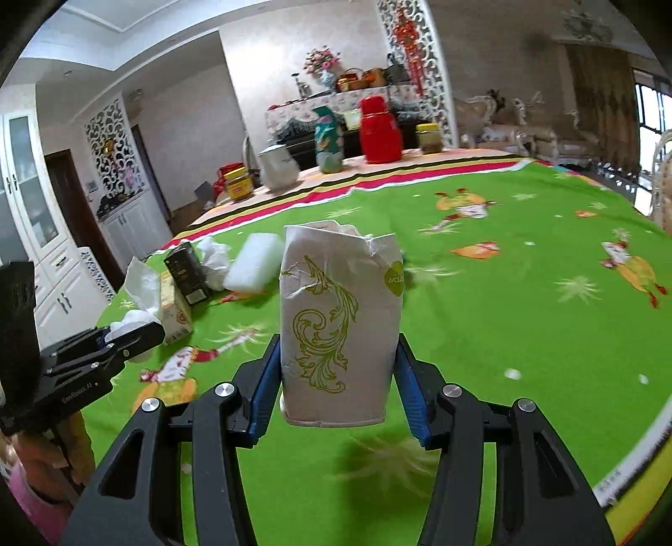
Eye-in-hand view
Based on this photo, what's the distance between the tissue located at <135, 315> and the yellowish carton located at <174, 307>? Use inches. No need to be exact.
Around 5 in.

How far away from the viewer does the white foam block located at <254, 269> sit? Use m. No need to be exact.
Around 0.31 m.

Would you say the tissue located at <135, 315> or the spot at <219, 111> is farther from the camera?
The spot at <219, 111>.

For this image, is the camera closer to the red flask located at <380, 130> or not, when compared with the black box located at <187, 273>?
Nope.

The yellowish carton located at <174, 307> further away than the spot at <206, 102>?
Nope.

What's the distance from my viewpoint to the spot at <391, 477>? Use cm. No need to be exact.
Around 12 cm.

